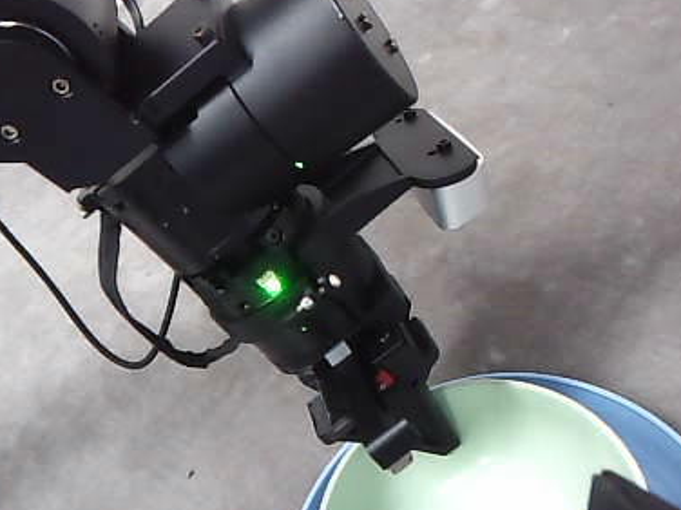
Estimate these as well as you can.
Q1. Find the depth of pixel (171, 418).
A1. Around 50.0 cm.

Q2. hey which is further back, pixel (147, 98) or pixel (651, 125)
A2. Pixel (651, 125).

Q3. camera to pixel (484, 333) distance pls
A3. Around 46.1 cm.

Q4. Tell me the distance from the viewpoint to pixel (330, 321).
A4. Around 31.5 cm.

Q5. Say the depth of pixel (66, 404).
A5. Around 54.0 cm.

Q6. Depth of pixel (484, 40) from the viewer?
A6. Around 63.1 cm.

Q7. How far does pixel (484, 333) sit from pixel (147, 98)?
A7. Around 26.9 cm.

